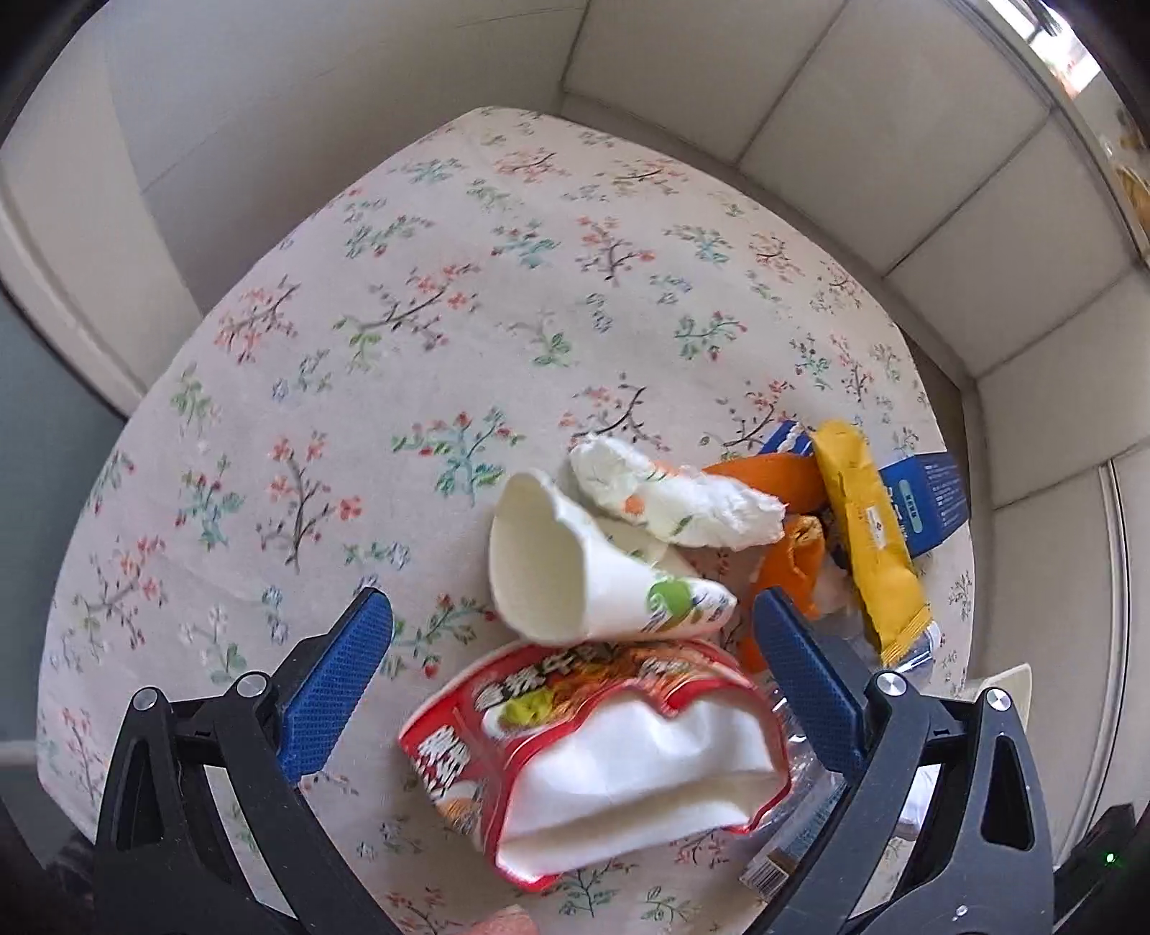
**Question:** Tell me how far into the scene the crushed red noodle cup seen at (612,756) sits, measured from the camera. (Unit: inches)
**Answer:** Maybe 3.5 inches.

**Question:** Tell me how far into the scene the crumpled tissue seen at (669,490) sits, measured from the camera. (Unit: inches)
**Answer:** Maybe 6.4 inches.

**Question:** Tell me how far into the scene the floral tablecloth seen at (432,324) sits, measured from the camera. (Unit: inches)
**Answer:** Maybe 8.1 inches.

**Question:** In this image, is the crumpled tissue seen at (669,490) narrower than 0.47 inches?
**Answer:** nope

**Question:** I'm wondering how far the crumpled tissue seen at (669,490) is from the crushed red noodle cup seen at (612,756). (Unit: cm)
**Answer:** I'd say 9.9 centimetres.

